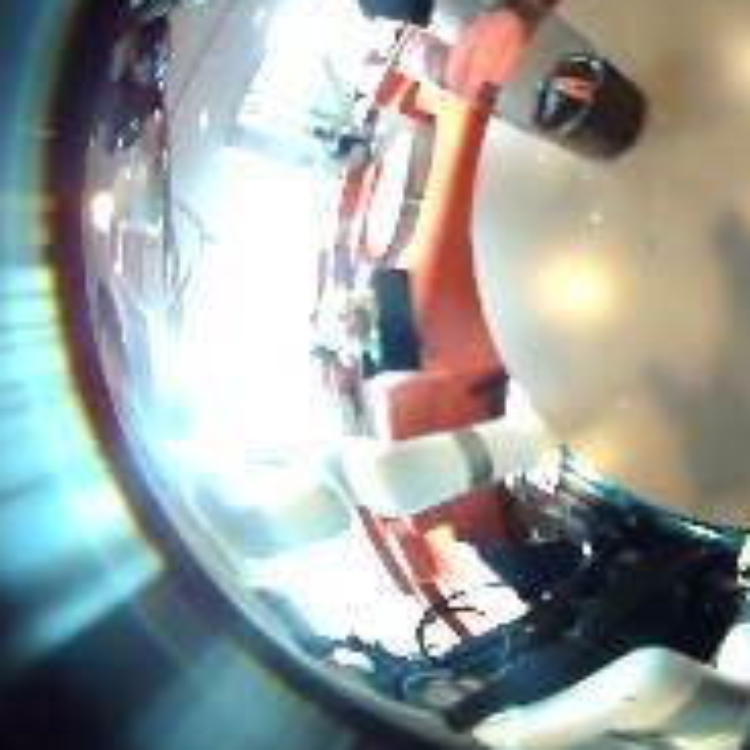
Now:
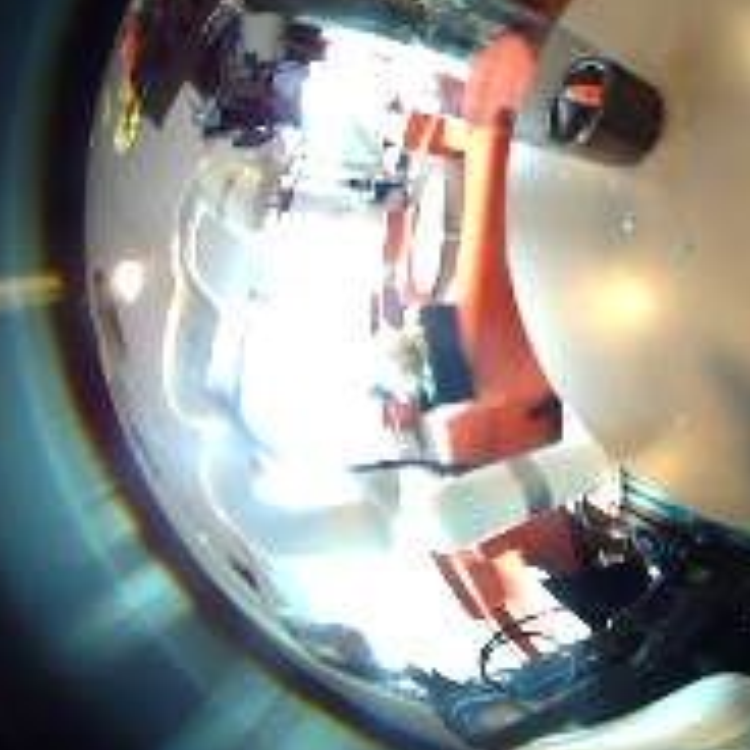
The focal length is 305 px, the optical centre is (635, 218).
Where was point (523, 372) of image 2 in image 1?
[471, 347]
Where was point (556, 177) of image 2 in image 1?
[532, 161]
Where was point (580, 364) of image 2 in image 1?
[533, 346]
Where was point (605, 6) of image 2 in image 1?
[604, 5]
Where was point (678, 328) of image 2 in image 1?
[632, 320]
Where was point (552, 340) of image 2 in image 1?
[508, 320]
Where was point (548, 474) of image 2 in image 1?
[490, 446]
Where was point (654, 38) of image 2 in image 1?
[648, 39]
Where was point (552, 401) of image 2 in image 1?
[497, 377]
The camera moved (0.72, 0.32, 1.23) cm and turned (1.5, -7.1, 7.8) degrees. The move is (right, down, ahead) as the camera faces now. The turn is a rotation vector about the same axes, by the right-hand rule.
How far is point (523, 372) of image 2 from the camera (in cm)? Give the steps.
Match in image 1: (471, 347)
Lens distortion: too large to triangulate
Estimated depth ≈ 109.6 cm
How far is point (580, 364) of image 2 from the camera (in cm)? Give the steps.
Match in image 1: (533, 346)
Lens distortion: too large to triangulate
Estimated depth ≈ 38.4 cm
